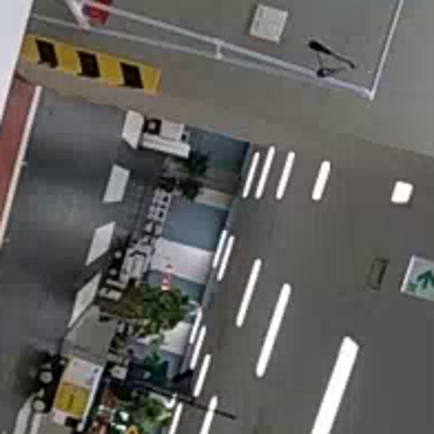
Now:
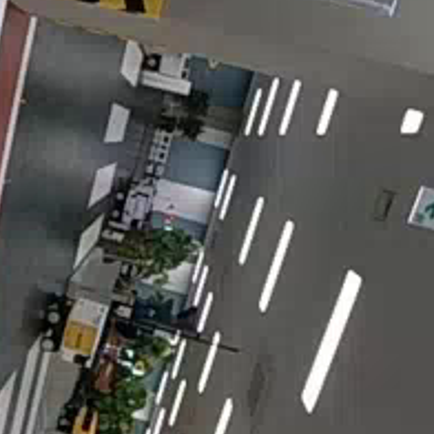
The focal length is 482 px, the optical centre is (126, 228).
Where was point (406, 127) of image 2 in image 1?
[396, 196]
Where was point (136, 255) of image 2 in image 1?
[132, 315]
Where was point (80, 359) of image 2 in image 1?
[72, 422]
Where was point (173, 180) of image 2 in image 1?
[172, 239]
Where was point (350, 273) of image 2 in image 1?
[347, 340]
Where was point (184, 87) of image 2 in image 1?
[184, 150]
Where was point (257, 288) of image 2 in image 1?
[255, 353]
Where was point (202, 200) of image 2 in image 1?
[201, 260]
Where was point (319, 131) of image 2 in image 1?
[315, 197]
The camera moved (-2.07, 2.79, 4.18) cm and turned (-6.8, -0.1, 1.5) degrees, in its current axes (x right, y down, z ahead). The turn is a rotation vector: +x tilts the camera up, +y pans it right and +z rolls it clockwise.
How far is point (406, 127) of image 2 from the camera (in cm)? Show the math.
Match in image 1: (396, 196)
Lens distortion: small
Corrected for the turn = (396, 196) rotated by (6.8, 0.1, -1.5) degrees = (400, 131)
Parallax in x = 400 − 406 = -6 px, too small to triangulate
Depth by eye ≈ 367.8 cm
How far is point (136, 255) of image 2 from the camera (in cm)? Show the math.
Match in image 1: (132, 315)
Lens distortion: small
Corrected for the turn = (132, 315) rotated by (6.8, 0.1, -1.5) degrees = (134, 257)
Parallax in x = 134 − 136 = -2 px, too small to triangulate
Depth by eye ≈ 889.9 cm
